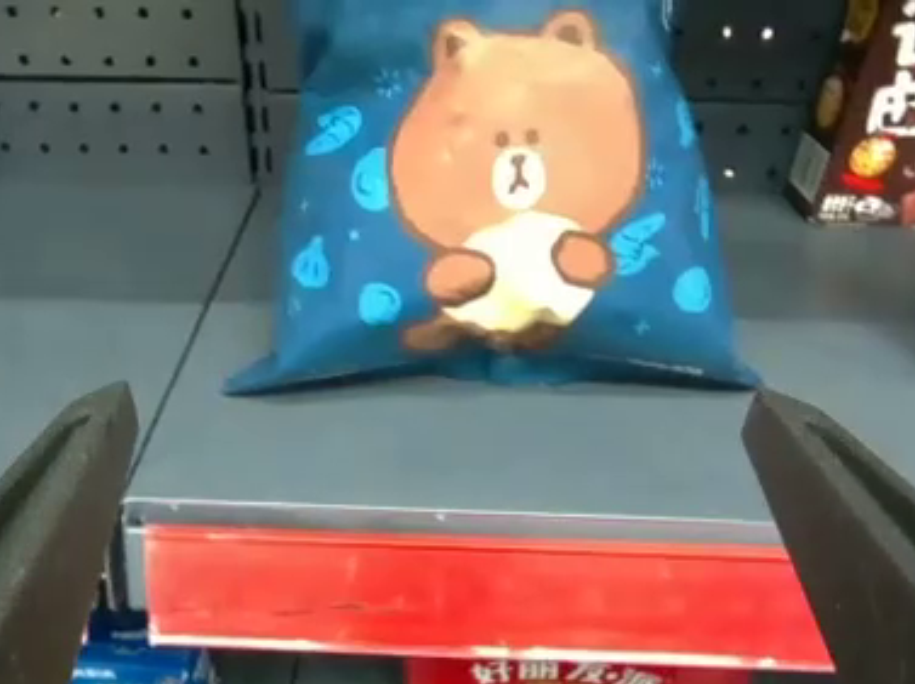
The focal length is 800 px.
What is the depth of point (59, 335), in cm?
32.8
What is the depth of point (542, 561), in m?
0.248
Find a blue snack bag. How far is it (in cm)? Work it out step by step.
Position in the image: (503, 253)
Endpoints: (285, 196), (710, 192)
Apparent size = sqrt((710 - 285)^2 + (196 - 192)^2) = 425 px
Physical size: about 14.0 cm
Distance = focal length * physical size / apparent size = 800 * 14.0 / 425 = 26.4 cm
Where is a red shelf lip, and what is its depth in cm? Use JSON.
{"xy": [433, 595], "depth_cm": 25.3}
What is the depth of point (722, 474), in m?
0.259
